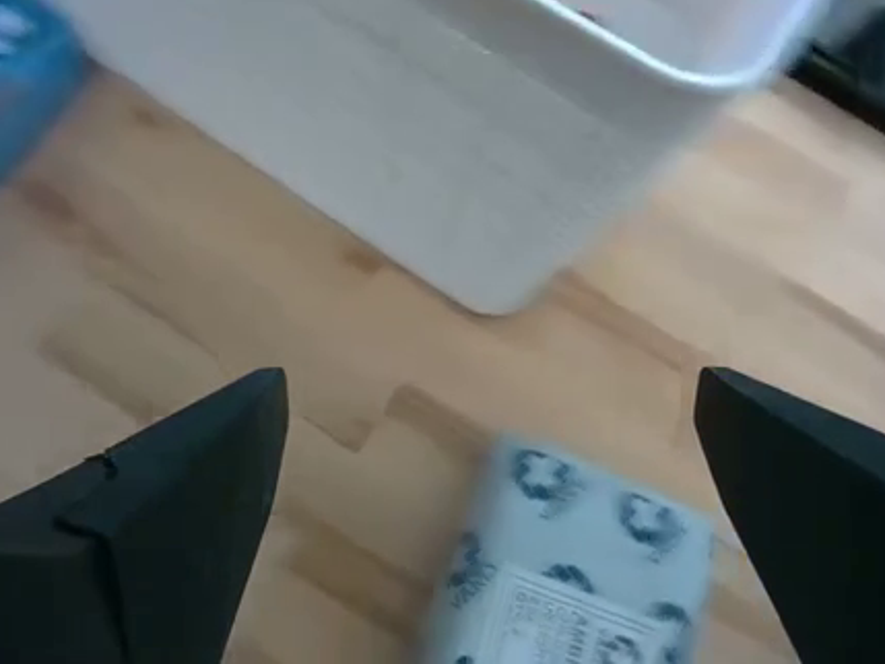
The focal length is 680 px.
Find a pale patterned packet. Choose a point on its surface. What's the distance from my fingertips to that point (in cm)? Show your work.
Where the fingertips would meet: pixel (509, 407), depth ≈ 10.9 cm
Pale patterned packet: pixel (574, 561), depth ≈ 26.7 cm
Forward = object depth - fingertip depth = 26.7 - 10.9 = 15.8 cm
Right of the fingertips ≈ 4.1 cm
Down from the fingertips ≈ 8.9 cm
Distance = √(forward² + right² + down²) = √(15.8² + 4.1² + 8.9²) = 18.6 cm
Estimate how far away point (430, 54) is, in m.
0.189
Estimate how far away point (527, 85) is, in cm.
17.6
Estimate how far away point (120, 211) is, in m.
0.347
